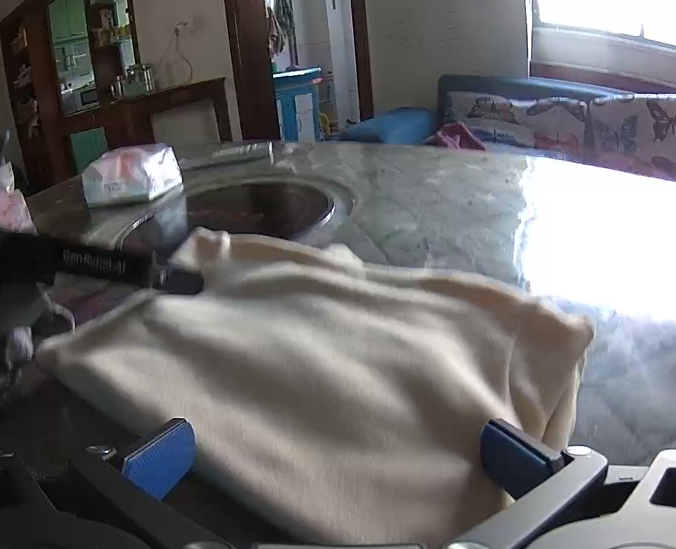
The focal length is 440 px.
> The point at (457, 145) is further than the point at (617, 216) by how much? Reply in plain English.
114 cm more distance.
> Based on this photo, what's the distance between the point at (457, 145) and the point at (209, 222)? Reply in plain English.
Approximately 129 cm.
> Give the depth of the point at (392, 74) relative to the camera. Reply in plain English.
The depth is 204 cm.
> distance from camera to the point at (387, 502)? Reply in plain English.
13 cm, roughly.
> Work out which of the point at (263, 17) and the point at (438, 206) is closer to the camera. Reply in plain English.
That's the point at (438, 206).
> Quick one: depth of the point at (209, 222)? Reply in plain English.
Close to 46 cm.
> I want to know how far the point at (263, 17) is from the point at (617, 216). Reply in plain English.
They're about 260 cm apart.
